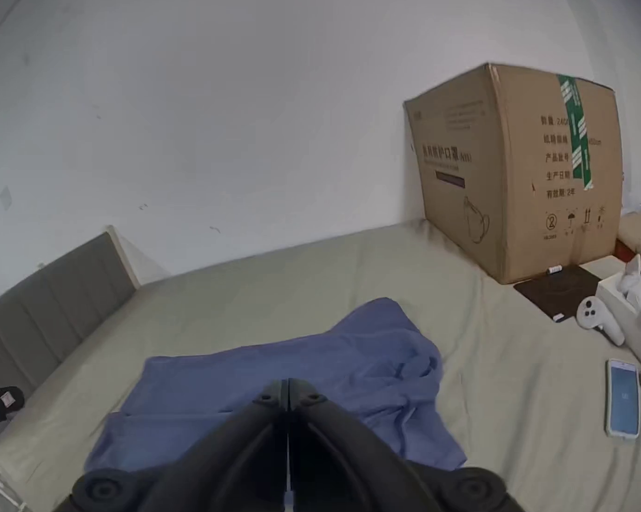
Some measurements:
1. Find how much deeper the spot at <111, 342> is than the spot at <164, 430> in this image. Measure in m.
around 0.344 metres
2. what is distance of the spot at <144, 162> to the camera
Measure in m.
around 0.999 metres
3. Identify whichever of the spot at <465, 132> and the spot at <241, 223> lies farther from the camera.
the spot at <241, 223>
4. What's the z-distance of the spot at <52, 254> from the camera, in m?
around 1.151 metres
